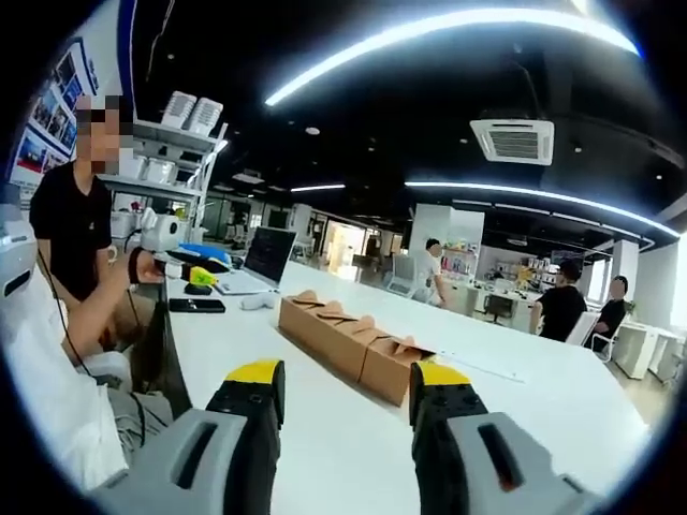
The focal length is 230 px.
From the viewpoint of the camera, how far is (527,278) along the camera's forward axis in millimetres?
3977

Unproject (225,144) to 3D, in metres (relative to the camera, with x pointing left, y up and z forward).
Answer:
(2.438, 2.307, 3.638)

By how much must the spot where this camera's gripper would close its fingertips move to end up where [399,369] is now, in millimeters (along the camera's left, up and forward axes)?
(-73, -121, 195)

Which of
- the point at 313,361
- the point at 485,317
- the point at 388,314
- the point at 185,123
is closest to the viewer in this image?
the point at 313,361

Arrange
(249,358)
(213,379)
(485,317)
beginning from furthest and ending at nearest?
(485,317) > (249,358) > (213,379)

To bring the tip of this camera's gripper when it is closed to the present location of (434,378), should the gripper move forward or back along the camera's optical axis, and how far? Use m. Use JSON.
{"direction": "back", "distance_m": 0.043}

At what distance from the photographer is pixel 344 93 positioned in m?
2.12

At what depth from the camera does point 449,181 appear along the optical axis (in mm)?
3730

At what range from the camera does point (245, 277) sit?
967mm

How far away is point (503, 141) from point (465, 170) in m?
1.41

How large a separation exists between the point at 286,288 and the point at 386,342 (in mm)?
696

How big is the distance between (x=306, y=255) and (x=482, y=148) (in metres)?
4.19

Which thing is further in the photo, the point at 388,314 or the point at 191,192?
the point at 191,192

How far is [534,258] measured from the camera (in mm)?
4218

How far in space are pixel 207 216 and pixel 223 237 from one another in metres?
0.80

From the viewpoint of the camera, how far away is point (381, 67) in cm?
156.6

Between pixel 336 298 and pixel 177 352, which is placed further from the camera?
pixel 336 298

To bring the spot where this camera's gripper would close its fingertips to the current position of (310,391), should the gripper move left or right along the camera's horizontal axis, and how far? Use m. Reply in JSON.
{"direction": "left", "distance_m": 0.073}

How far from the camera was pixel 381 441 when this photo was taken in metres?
0.23

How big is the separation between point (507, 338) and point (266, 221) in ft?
18.00

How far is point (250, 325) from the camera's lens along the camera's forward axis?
0.53 m

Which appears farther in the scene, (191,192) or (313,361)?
(191,192)

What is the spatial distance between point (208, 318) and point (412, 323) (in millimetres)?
693

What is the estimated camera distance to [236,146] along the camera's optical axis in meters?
3.87

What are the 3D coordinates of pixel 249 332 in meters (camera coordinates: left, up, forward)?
(0.237, -0.178, 0.492)

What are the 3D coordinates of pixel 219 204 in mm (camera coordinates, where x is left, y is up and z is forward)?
(3418, 1460, 5232)

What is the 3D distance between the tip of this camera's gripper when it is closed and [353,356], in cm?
29.0
